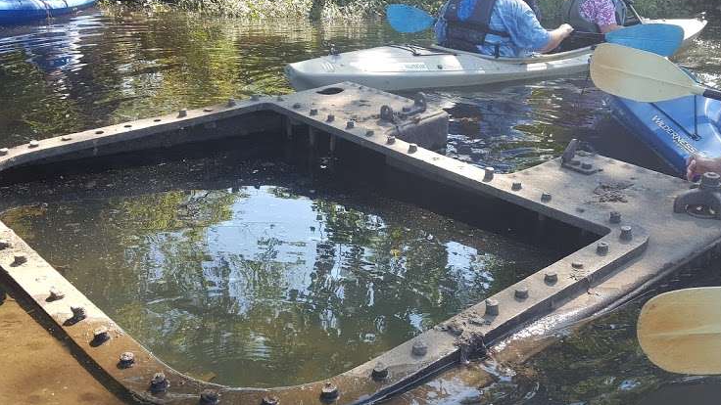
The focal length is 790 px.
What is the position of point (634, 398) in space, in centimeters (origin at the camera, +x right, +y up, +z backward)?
(100, -72, -286)

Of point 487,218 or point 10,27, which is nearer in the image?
point 487,218

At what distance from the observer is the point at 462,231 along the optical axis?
4386 millimetres

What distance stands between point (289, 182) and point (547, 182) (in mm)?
1698

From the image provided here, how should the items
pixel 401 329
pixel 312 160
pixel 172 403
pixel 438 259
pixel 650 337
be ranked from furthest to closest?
pixel 312 160 → pixel 438 259 → pixel 401 329 → pixel 650 337 → pixel 172 403

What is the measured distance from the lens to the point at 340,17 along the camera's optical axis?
12782 mm

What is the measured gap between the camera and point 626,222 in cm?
369

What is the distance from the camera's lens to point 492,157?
19.4ft

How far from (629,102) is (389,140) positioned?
7.71 feet

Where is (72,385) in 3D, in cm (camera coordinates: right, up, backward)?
(-91, -58, -250)

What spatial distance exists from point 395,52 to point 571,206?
375cm

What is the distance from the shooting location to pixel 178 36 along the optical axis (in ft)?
33.6

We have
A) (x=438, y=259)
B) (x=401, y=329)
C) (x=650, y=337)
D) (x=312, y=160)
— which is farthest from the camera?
(x=312, y=160)

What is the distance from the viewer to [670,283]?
3470 millimetres

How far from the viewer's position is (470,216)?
4.51m

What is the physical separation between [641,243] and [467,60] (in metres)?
4.20

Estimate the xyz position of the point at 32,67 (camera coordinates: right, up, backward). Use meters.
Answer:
(-3.30, 1.36, -8.04)

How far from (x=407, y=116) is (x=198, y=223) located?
1645 millimetres

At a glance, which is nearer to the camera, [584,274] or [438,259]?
[584,274]

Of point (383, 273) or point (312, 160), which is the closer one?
point (383, 273)

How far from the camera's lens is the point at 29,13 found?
9.72 m

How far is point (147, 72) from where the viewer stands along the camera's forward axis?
8065 millimetres

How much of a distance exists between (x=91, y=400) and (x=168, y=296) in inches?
44.3
